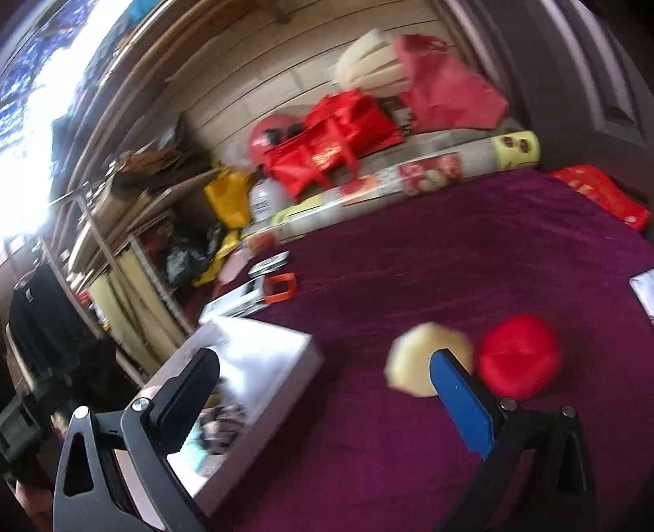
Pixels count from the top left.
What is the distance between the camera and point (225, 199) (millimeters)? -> I'd say 889 millimeters.
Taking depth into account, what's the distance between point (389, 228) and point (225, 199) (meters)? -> Close to 0.681 meters.
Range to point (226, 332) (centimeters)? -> Somewhere near 41.6 centimeters.
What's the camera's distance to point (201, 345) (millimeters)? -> Looks like 400 millimeters.
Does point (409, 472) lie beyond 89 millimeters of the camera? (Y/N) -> Y.
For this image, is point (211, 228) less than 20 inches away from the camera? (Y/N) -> N.
